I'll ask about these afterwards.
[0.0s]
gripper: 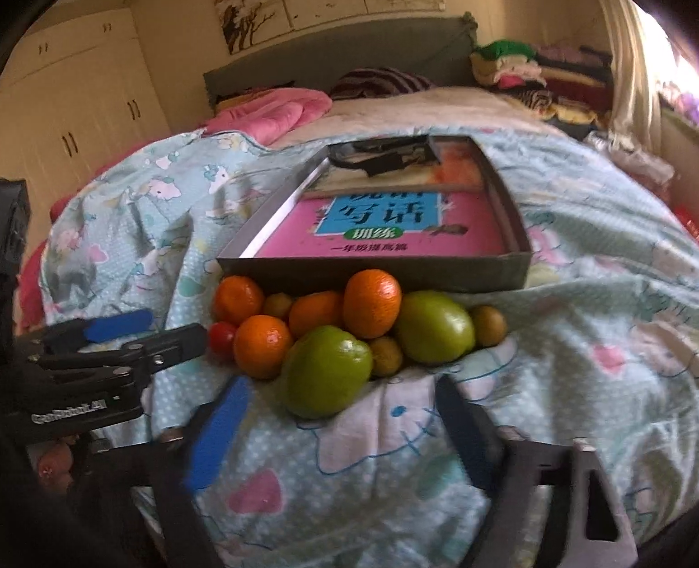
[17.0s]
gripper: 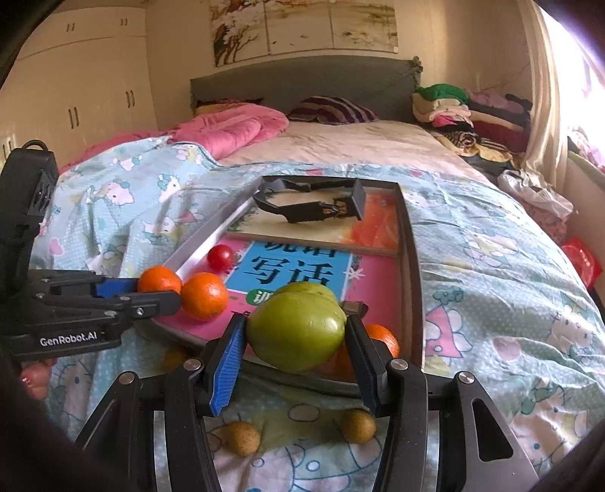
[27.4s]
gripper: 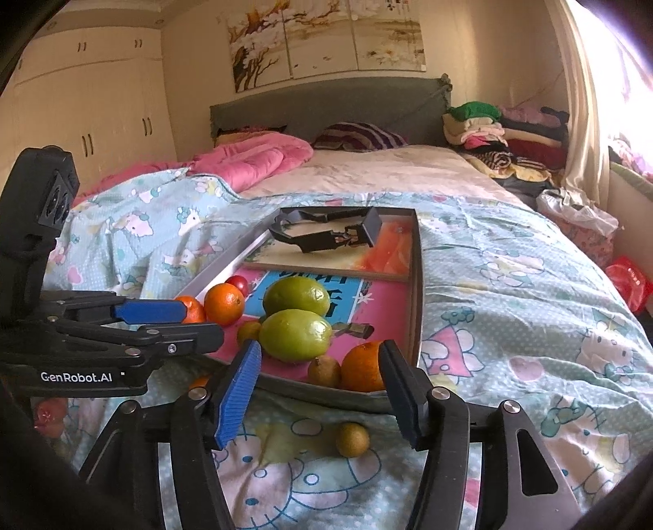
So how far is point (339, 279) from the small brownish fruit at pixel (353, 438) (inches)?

I get 6.7 inches.

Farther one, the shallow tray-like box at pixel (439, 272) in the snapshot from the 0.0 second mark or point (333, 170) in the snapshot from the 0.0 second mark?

Point (333, 170) in the snapshot from the 0.0 second mark is further.

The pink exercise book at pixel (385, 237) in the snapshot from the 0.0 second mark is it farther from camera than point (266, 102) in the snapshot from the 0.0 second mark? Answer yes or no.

No.

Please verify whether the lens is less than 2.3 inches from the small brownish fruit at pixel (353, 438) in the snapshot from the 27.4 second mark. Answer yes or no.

No.

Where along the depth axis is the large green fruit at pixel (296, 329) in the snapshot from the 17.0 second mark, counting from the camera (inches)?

I'd estimate 3.9 inches.

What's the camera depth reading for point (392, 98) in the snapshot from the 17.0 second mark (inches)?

Maybe 57.3 inches.

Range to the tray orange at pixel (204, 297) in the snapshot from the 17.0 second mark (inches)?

Maybe 6.4 inches.

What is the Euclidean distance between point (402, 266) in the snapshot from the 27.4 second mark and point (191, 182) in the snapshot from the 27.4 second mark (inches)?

Around 22.5 inches.

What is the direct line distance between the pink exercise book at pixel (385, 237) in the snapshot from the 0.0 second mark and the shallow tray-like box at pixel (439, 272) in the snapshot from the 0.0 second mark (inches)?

About 3.2 inches, straight-line.

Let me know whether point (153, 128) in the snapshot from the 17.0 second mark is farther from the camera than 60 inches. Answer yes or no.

Yes.

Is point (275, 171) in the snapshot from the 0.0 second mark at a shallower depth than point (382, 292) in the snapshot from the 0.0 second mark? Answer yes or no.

No.

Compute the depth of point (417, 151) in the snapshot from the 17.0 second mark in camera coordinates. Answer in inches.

Around 25.0 inches.

